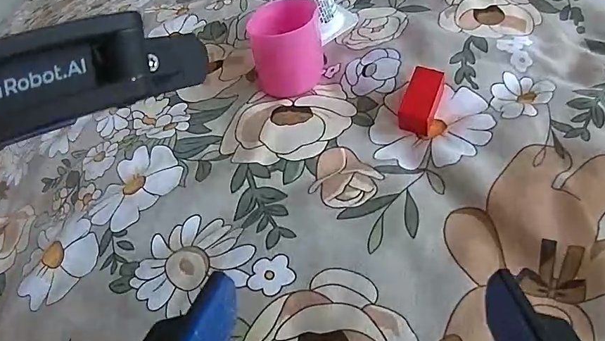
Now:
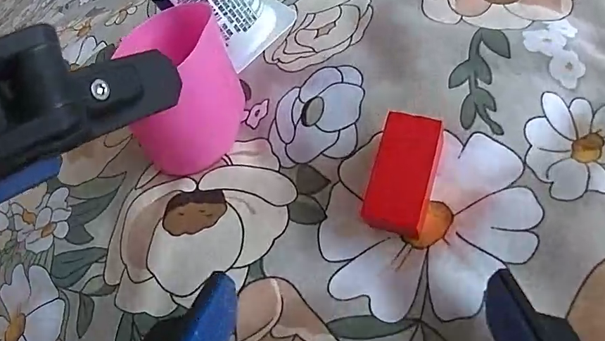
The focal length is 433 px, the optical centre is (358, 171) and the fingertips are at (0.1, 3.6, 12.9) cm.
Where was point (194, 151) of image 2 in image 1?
[293, 84]
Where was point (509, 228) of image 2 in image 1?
[477, 129]
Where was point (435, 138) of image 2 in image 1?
[439, 82]
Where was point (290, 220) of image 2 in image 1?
[353, 123]
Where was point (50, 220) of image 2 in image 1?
[171, 121]
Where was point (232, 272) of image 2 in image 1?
[318, 143]
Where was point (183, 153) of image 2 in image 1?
[286, 84]
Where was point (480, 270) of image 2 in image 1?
[460, 147]
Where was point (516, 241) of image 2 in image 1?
[480, 135]
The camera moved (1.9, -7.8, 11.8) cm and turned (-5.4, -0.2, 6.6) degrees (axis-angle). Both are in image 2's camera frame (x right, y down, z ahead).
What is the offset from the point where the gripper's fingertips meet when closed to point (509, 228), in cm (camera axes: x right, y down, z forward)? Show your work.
Match in image 1: (477, 129)
Lens distortion: small
Without the rotation = (477, 129) rotated by (5.4, 0.2, -6.6) degrees = (472, 74)
Parallax in y = 74 - 228 = -154 px
Pixels from centre = 74 - 171 = -97 px
Depth = (focal length × move down - pixels from centre × move ahead) / parallax = (433 × (-7.8) - (-97) × 11.8) / (-154) = (-3377.4 - (-1144.6)) / (-154) = -2232.8 / (-154) = 14.5 cm
Right of the camera ≈ 5.3 cm
Down from the camera ≈ 2.0 cm
Offset = (right, down, depth) - fingertips = (5.3, 2.0, 14.5) - (0.1, 3.6, 12.9) = (5.2, -1.6, 1.6) cm
Is that point where the fingertips would close? no
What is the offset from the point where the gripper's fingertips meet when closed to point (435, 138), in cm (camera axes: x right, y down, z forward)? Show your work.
Match in image 1: (439, 82)
Lens distortion: small
Without the rotation = (439, 82) rotated by (5.4, 0.2, -6.6) degrees = (429, 29)
Parallax in y = 29 - 138 = -109 px
Pixels from centre = 29 - 171 = -142 px
Depth = (focal length × move down - pixels from centre × move ahead) / parallax = (433 × (-7.8) - (-142) × 11.8) / (-109) = (-3377.4 - (-1675.6)) / (-109) = -1701.8 / (-109) = 15.6 cm
Right of the camera = (x - centre x) × depth / focal length = (435 - 358) × 15.6 / 433 = 2.8 cm
Down from the camera = (y - centre y) × depth / focal length = (138 - 171) × 15.6 / 433 = -1.2 cm
Offset = (right, down, depth) - fingertips = (2.8, -1.2, 15.6) - (0.1, 3.6, 12.9) = (2.7, -4.8, 2.7) cm
Is that point where the fingertips would close? no
